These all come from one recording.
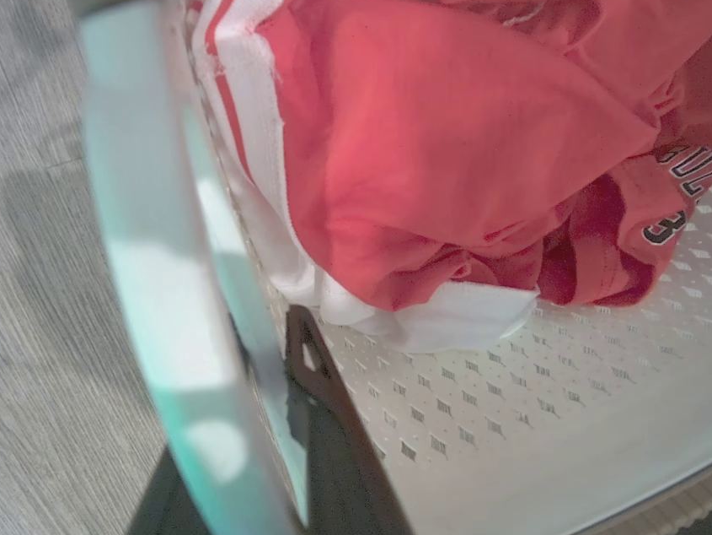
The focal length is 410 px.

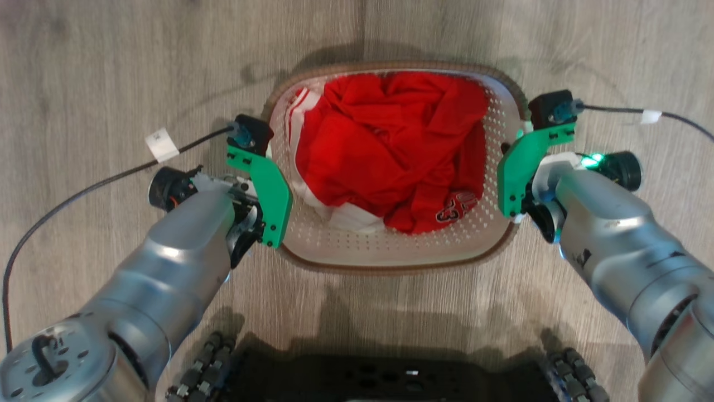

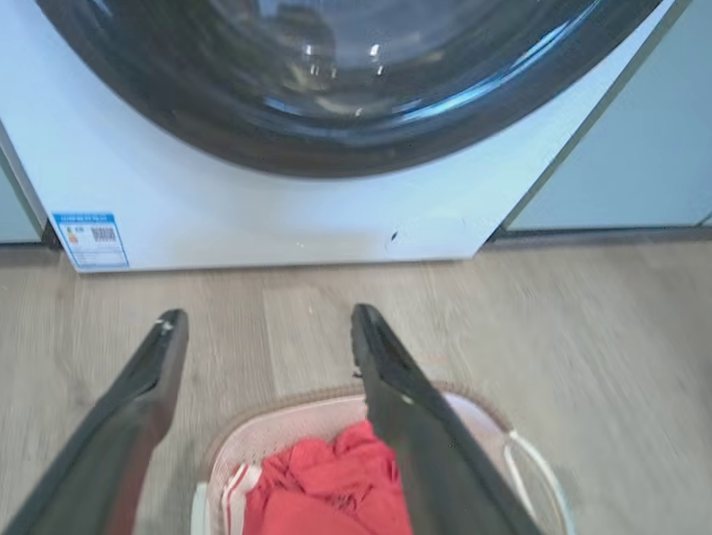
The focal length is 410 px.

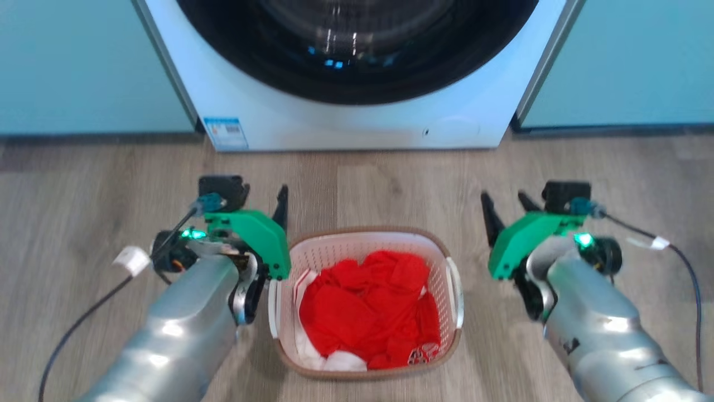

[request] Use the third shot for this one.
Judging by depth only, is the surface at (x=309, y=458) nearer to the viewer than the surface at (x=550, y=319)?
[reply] yep
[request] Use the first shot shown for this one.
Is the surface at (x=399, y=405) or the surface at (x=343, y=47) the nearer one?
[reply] The surface at (x=343, y=47) is nearer.
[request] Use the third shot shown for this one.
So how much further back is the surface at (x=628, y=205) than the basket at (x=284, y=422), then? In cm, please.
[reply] Around 34.0 cm deeper.
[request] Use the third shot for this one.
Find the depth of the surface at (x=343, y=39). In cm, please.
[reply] The camera is 35.3 cm from the surface at (x=343, y=39).
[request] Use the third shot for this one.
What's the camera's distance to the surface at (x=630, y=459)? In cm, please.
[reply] Around 60.9 cm.
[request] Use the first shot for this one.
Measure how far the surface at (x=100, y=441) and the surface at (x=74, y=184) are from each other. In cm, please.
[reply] I'd say 18.3 cm.
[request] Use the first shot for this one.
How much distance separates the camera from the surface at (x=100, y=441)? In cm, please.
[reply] It's roughly 26.6 cm from the lens.
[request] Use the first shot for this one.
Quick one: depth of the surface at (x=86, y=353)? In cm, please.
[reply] 24.4 cm.
